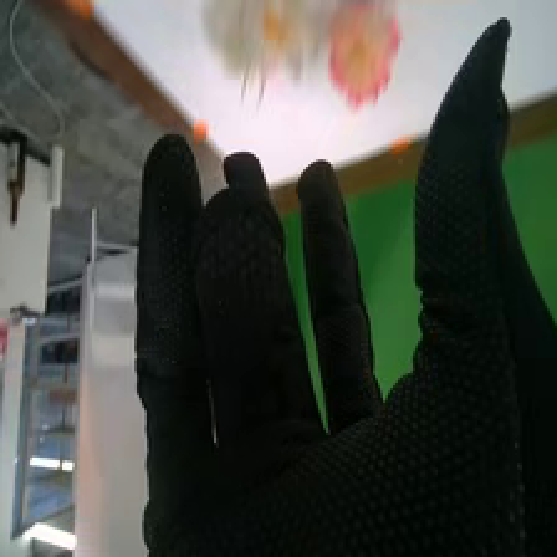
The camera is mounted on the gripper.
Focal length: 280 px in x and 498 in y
Prompt: Compared with the surface at 58,359, is the surface at 105,299 farther from the camera? Write 1 for yes and 0 for no.
Response: 0

Prompt: Let me check the distance from the surface at 113,237 to the surface at 55,138. Measure in meters.
Response: 1.05

Prompt: the depth at the surface at 113,237? Measure in meters.
Response: 2.61

Prompt: please estimate depth for the surface at 55,138
Measure in meters.
Response: 1.63

